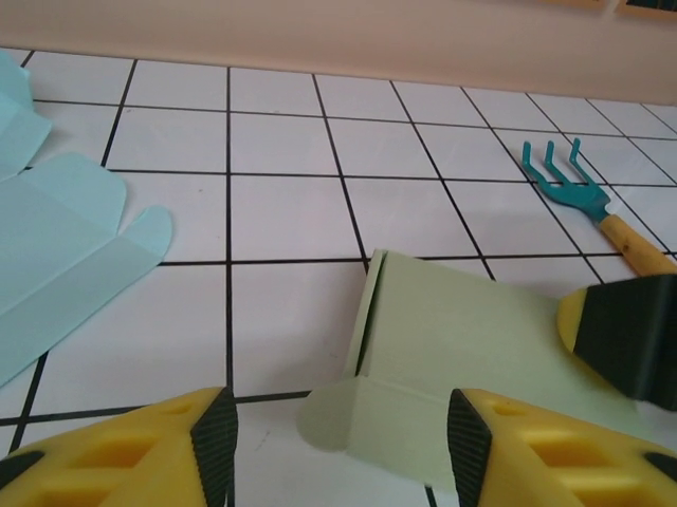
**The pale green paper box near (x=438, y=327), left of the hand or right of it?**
Right, no doubt.

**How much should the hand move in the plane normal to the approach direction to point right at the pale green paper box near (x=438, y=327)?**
The gripper should go 5.7 centimetres to the right and 7.4 centimetres down.

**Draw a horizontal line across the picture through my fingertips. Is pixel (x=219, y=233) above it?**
Yes.

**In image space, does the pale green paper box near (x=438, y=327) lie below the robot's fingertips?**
No.

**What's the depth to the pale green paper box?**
That's 24.4 centimetres.

